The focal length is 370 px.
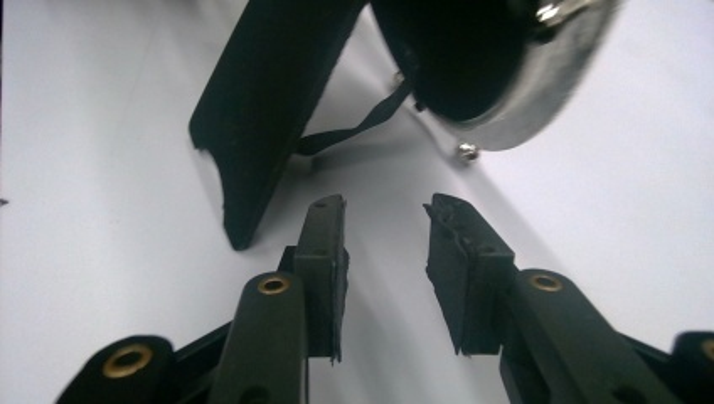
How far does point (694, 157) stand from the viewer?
20.0 centimetres

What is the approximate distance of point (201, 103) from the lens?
6.16 inches

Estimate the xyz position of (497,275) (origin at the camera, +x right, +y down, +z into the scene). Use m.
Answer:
(0.028, 0.014, 0.071)

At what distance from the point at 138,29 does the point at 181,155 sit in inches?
3.96

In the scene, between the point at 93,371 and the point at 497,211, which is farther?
the point at 497,211

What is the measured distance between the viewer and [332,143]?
17.5cm

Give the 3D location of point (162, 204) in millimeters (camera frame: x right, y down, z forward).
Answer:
(-78, 1, 147)

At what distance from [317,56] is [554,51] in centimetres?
6.5

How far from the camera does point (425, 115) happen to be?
19.4 cm

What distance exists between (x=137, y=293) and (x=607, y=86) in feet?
0.900

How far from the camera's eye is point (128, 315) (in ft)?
0.400

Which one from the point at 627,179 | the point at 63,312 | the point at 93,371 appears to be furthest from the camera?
the point at 627,179

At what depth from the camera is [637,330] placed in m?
0.141

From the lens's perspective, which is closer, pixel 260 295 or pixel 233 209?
pixel 260 295

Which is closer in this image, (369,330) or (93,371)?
(93,371)

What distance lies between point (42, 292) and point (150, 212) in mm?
42

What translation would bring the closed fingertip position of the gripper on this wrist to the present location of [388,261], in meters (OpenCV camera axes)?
(0.004, 0.017, 0.032)

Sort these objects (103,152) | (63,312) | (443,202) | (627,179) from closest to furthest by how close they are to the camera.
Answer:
(443,202) → (63,312) → (103,152) → (627,179)

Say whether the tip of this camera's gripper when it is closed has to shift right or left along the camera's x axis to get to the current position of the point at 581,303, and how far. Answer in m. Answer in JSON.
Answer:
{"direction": "right", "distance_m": 0.029}

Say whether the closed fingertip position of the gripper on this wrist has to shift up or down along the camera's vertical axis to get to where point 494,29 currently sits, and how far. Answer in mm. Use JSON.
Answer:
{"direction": "up", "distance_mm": 61}

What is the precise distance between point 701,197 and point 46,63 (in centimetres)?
33.8

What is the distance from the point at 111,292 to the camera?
0.125 m

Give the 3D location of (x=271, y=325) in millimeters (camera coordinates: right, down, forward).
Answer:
(-13, 20, 58)

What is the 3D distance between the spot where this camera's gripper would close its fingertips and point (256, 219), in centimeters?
4.9

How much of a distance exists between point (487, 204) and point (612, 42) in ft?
0.625

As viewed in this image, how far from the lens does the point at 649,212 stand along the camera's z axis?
17.5cm

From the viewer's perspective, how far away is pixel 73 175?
0.490ft
